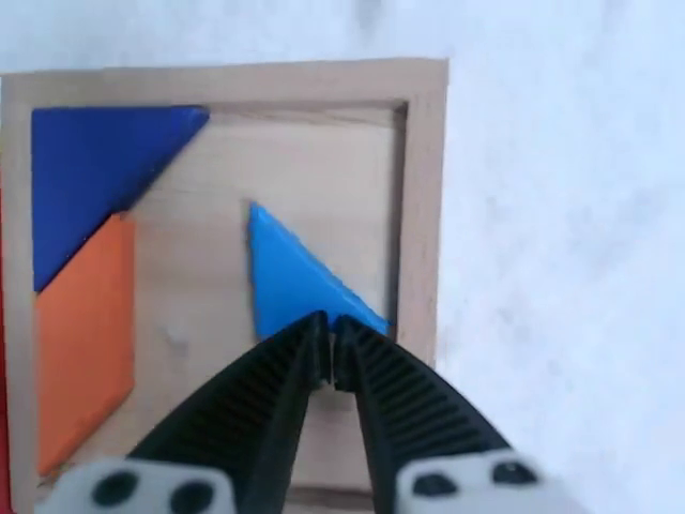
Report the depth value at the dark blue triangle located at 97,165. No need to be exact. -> 134 millimetres
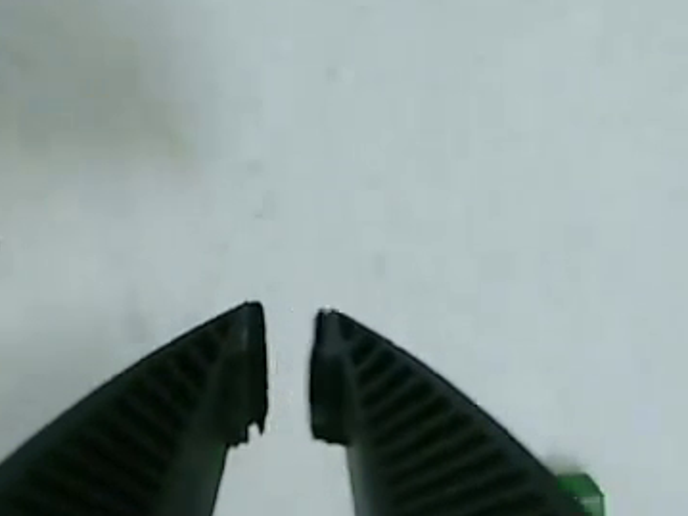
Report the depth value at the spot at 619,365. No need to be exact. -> 190 millimetres
